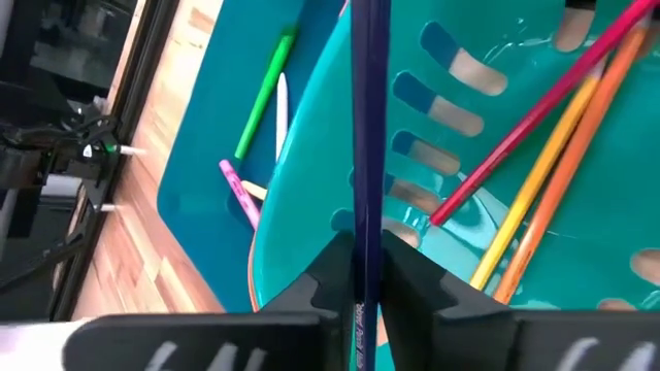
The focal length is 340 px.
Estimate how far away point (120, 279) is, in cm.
50.8
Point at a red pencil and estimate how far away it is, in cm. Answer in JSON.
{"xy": [605, 39], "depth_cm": 15.2}
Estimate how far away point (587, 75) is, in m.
0.16
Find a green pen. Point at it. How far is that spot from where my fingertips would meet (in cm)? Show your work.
Where the fingertips would meet: at (368, 243), depth: about 10.9 cm
Green pen: at (275, 66), depth: about 31.2 cm
Forward = object depth - fingertip depth = 31.2 - 10.9 = 20.3 cm
Right of the fingertips: about -6.7 cm
Down from the fingertips: about -13.0 cm
Total distance = sqrt(forward^2 + right^2 + down^2) = sqrt(20.3^2 + (-6.7)^2 + (-13.0)^2) = 25.0 cm
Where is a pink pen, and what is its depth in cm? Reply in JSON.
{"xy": [243, 197], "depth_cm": 30.9}
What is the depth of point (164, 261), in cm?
42.5
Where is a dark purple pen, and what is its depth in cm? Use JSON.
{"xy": [369, 215], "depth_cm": 8.2}
